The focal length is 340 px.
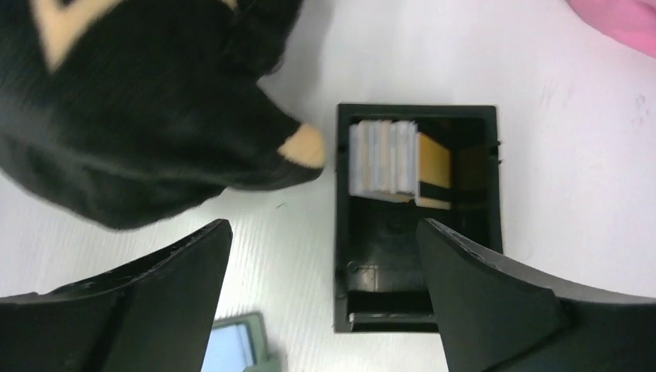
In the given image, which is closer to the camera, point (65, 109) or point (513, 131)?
point (65, 109)

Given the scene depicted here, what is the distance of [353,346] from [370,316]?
58 mm

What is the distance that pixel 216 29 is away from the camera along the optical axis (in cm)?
21.5

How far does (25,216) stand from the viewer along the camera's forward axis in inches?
12.63

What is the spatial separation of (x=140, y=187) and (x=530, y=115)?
34.4cm

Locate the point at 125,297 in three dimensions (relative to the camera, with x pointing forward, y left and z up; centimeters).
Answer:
(7.3, 4.4, -2.4)

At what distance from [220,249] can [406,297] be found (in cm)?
21.5

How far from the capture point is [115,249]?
31.6 centimetres

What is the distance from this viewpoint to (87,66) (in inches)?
5.76

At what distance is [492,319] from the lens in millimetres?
83

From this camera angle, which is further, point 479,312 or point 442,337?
point 442,337

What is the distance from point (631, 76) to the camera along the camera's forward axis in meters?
0.33

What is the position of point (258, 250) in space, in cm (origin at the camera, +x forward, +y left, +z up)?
(31.5, 6.4, -6.0)

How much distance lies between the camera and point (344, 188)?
0.807 ft

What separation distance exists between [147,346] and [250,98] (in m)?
0.16

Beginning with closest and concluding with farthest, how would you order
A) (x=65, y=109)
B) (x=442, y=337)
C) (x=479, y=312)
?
(x=479, y=312) → (x=442, y=337) → (x=65, y=109)

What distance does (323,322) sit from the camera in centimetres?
30.6
